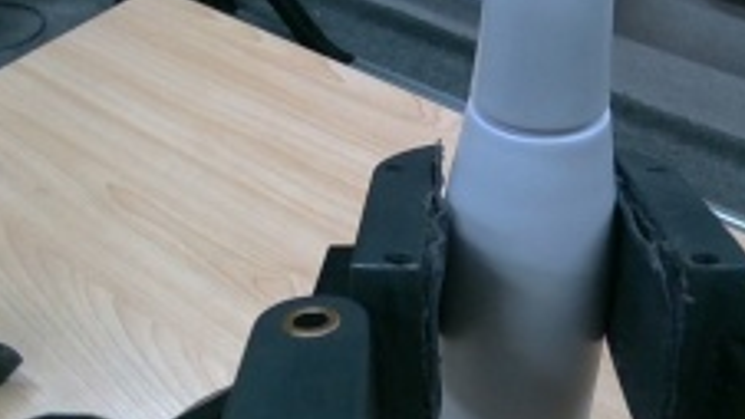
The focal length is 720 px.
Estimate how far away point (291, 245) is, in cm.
41.3
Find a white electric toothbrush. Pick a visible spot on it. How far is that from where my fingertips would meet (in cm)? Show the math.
Where the fingertips would meet: pixel (513, 203), depth ≈ 11.2 cm
White electric toothbrush: pixel (532, 160), depth ≈ 8.3 cm
Forward = object depth − fingertip depth = 8.3 − 11.2 = -2.9 cm
Right of the fingertips ≈ 0.0 cm
Down from the fingertips ≈ -0.7 cm
Distance = √(forward² + right² + down²) = √((-2.9)² + 0.0² + (-0.7)²) = 3.0 cm
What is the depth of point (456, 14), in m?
1.619
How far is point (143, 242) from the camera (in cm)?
40.9
